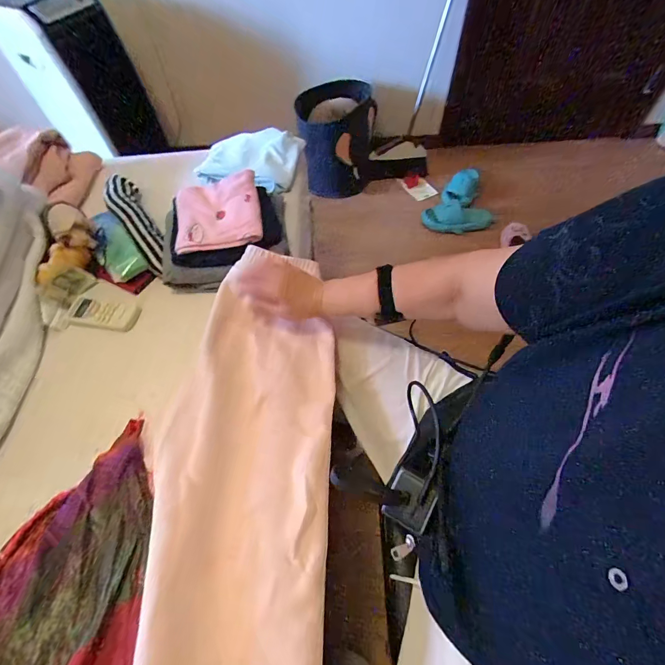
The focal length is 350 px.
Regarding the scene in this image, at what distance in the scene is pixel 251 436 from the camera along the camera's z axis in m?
0.540

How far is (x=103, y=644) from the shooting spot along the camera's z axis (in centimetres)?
40.5

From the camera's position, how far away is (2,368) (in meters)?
0.562

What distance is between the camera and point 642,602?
23.2 cm

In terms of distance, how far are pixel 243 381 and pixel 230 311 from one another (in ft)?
0.385

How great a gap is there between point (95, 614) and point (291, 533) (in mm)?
241

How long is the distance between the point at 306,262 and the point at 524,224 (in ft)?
3.955

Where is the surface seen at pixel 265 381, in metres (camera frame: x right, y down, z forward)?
(-0.107, 0.079, 0.568)

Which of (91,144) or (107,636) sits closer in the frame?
(107,636)

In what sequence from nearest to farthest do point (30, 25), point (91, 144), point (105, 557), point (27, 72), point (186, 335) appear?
point (105, 557) < point (186, 335) < point (30, 25) < point (27, 72) < point (91, 144)

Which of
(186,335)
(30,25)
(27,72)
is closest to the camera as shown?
(186,335)

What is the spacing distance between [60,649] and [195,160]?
0.979 meters

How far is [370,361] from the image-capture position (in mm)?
577

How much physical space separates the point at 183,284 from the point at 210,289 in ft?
0.158

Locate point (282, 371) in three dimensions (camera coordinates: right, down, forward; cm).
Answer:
(-8.1, 6.4, 57.2)

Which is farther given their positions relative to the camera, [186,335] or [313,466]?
[186,335]

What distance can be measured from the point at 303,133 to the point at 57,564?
1623mm

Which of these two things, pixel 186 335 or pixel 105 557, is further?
pixel 186 335

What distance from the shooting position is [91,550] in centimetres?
45.6

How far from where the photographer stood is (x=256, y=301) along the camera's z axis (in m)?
0.565

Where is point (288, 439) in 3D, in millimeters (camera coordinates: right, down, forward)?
(-67, 162, 536)

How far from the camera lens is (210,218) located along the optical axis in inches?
26.06

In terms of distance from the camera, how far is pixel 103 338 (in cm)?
66.5
